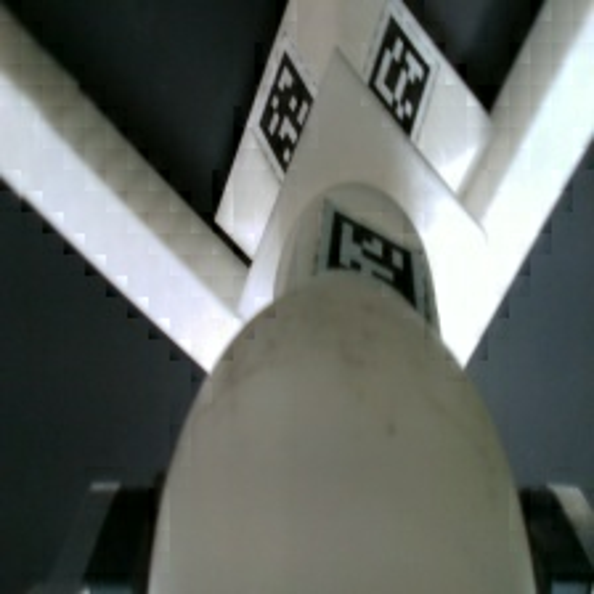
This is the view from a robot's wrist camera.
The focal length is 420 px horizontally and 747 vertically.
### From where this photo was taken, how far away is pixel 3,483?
23.7 centimetres.

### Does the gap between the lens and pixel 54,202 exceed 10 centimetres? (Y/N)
Y.

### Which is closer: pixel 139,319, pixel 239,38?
Pixel 239,38.

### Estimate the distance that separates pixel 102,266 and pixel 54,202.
2.2 centimetres.

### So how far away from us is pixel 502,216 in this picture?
15.7 centimetres.

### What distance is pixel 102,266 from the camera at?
16.9 centimetres.

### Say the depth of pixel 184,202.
17.7 centimetres.

